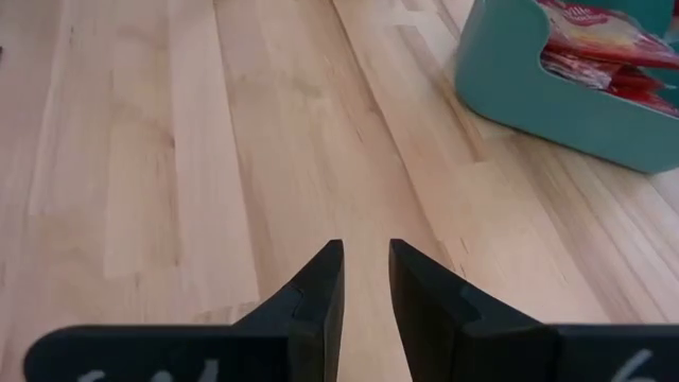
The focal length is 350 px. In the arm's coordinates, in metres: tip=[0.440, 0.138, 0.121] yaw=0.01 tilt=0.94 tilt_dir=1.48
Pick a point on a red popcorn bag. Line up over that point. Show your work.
Red popcorn bag: pixel (597, 33)
Where the gripper would land: (325, 332)
Error right in the picture ≈ 0.226 m
Error up in the picture ≈ 0.241 m
Picture right, in the arm's axes = (cos(yaw), sin(yaw)) = (cos(0.01), sin(0.01)) = (1.000, 0.010)
Picture up, in the arm's axes = (-sin(yaw), cos(yaw)) = (-0.010, 1.000)
Move = error right × picture right + error up × picture up = 0.226 × (1.000, 0.010) + 0.241 × (-0.010, 1.000) = (0.224, 0.243) m
Goal = tip + move = (0.440, 0.138) + (0.224, 0.243) = (0.664, 0.381) m
Distance to move = √(0.224² + 0.243²) = 0.330 m
Lined up to begin with (within 0.02 m)? 0.330 ≥ 0.02, so no
